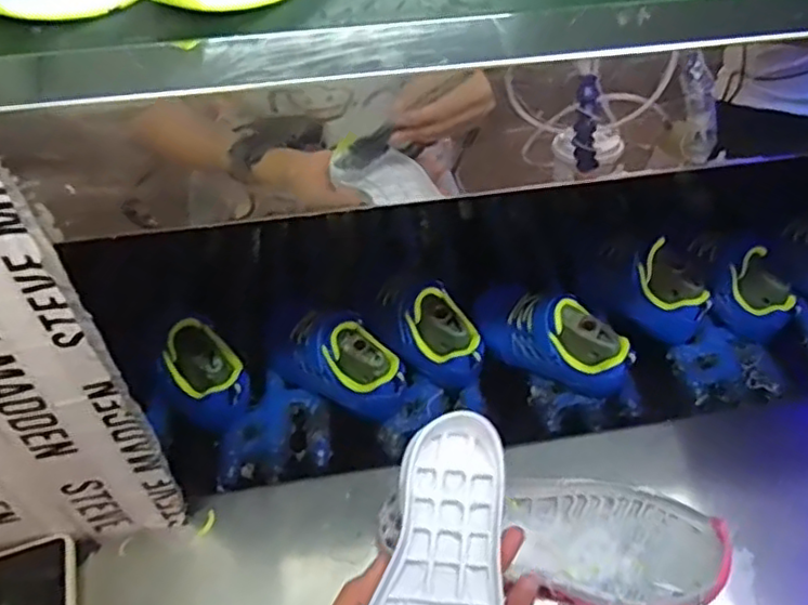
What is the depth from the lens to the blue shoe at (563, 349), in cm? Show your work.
Opposite edges: (473, 304), (630, 366)
Actual size across the line of sight: about 15.3 cm
Size in pixels = sqrt((630 - 473)^2 + (366 - 304)^2) = 169 px
Focal length: about 670 px
Distance from the camera = focal length * actual size / size in pixels = 670 * 15.3 / 169 = 60.7 cm
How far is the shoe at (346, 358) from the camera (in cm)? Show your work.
Opposite edges: (273, 325), (406, 389)
Actual size across the line of sight: about 13.1 cm
Size in pixels = sqrt((406 - 273)^2 + (389 - 325)^2) = 148 px
Distance from the camera = focal length * actual size / size in pixels = 670 * 13.1 / 148 = 59.3 cm
